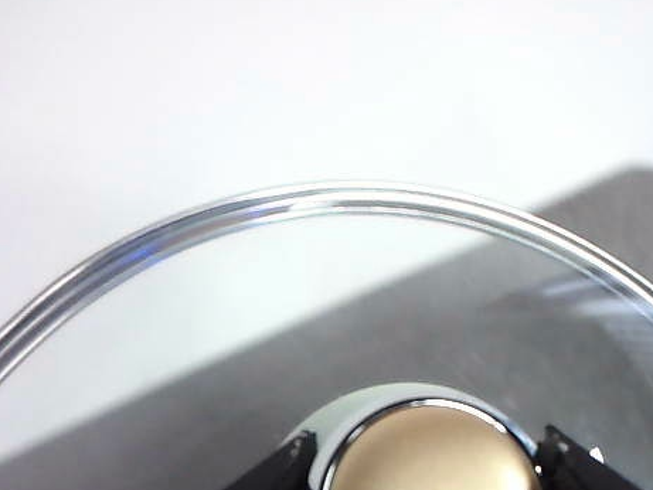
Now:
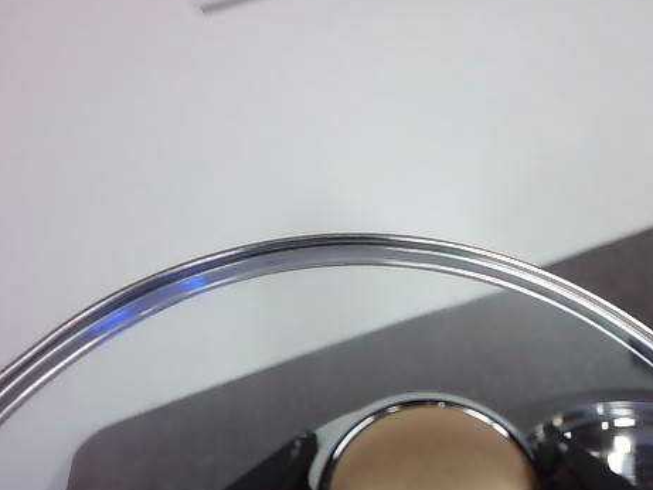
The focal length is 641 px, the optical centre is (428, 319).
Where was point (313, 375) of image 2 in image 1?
out of view
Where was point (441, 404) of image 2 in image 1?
moved
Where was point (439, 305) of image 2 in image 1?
[181, 372]
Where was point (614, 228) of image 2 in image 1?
[387, 262]
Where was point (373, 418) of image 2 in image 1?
moved
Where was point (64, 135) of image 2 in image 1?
out of view
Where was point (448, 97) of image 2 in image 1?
[163, 114]
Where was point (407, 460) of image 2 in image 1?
moved
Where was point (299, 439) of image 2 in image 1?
on the gripper
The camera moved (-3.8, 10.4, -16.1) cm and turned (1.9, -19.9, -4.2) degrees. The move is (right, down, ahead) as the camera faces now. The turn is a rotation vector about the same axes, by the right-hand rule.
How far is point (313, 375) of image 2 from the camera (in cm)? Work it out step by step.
Match in image 1: out of view, so can't triangulate
Depth by eye ~ 93.3 cm
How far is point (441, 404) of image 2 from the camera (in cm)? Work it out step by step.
Match in image 1: it moved, so can't triangulate
Depth by eye ~ 10.9 cm
